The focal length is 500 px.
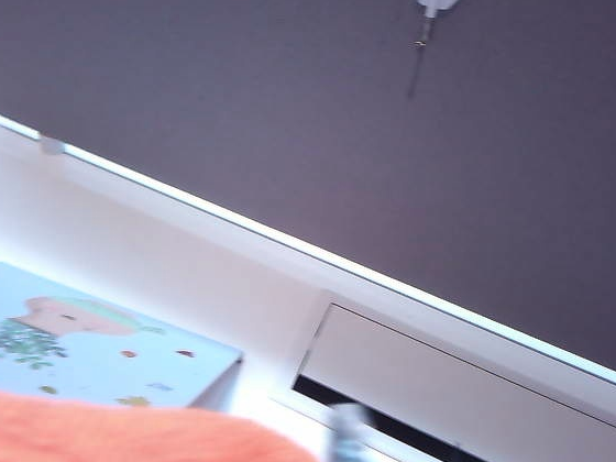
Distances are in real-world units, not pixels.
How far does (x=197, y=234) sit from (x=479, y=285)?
24.7 centimetres

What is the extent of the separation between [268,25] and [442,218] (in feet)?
0.611

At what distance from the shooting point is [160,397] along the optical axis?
0.233 metres

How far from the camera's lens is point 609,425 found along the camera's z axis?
0.386 m

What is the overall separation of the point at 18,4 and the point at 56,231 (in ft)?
0.606

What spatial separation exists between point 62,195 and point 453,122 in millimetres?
347

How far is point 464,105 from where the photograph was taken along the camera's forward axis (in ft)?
1.063

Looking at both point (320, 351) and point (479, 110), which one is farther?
point (320, 351)

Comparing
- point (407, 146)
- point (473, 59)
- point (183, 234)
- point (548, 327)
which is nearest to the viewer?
point (473, 59)

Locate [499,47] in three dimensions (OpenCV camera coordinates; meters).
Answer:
(0.113, -0.108, 0.297)

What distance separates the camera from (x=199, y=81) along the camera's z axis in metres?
0.387

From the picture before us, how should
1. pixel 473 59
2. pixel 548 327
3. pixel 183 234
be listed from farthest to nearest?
pixel 183 234
pixel 548 327
pixel 473 59

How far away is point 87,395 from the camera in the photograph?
21.2cm

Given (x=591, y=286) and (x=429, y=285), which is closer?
(x=591, y=286)

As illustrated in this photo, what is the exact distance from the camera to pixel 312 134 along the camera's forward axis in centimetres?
37.7

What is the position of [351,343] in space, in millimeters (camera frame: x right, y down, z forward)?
(34, 89, 395)

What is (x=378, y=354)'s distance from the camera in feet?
1.288

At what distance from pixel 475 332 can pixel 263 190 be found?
0.718 ft

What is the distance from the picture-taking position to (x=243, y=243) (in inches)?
18.04

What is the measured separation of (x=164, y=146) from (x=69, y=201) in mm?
103

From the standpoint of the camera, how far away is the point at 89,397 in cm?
21.2

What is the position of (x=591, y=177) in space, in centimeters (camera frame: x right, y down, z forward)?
(18.1, -3.4, 32.1)

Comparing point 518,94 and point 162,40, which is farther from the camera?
point 162,40
